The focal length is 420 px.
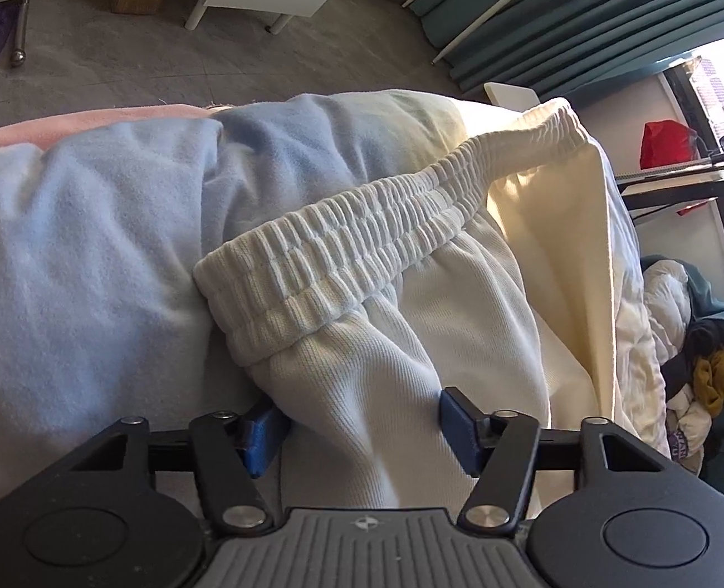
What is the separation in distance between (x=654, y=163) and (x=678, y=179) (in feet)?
1.128

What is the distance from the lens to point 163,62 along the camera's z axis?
0.869m

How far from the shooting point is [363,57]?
4.533 ft

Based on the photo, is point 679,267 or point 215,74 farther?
point 679,267

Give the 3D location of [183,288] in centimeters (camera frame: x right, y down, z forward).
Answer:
(-5.9, -0.2, 12.9)

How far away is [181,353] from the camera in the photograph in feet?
0.409

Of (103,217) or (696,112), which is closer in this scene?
(103,217)

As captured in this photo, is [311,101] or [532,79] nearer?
[311,101]

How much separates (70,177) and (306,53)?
132.5cm

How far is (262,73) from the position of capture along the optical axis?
107.1cm

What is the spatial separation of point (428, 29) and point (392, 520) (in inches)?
82.87

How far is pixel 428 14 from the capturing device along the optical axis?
1.664 m

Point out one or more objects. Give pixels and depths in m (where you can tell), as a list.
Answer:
- pastel blanket (57, 254): 0.104 m
- ribbed elastic waistband (363, 241)

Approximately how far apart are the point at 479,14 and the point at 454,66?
0.293 meters

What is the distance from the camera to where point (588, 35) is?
1240 mm

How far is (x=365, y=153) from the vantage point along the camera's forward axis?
0.224 metres

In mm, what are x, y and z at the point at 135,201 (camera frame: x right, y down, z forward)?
(-79, -32, 128)

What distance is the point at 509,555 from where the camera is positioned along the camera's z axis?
0.050 metres
